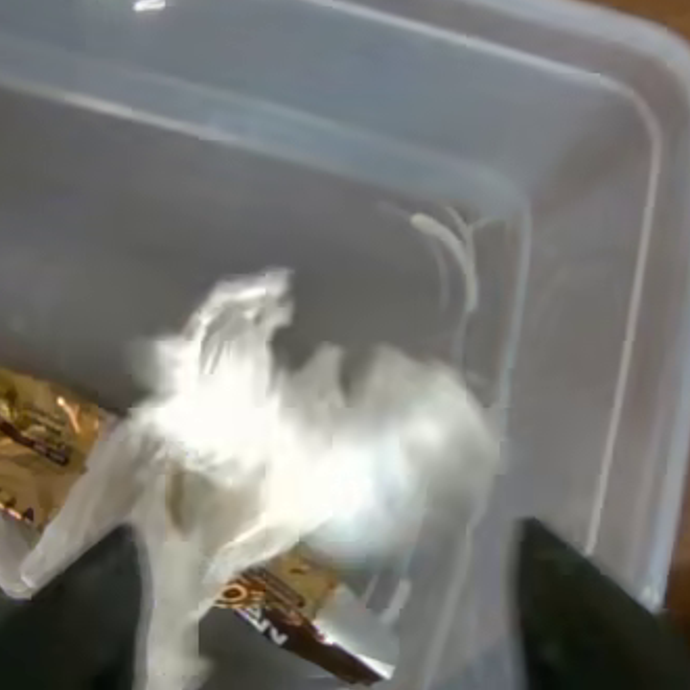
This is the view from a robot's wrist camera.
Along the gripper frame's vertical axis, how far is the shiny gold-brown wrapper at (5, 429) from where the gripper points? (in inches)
Down by 1.8 inches
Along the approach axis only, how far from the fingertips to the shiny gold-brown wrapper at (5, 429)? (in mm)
95 millimeters
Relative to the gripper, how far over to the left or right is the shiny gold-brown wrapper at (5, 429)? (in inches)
Left by 3.8 inches
